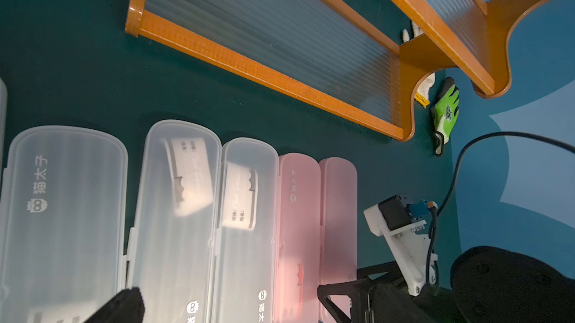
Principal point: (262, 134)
(1) Vector, fingertips to the logo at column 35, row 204, camera axes x right, y down, z forward, cm.
Solution: (-16.0, -1.4, 7.5)
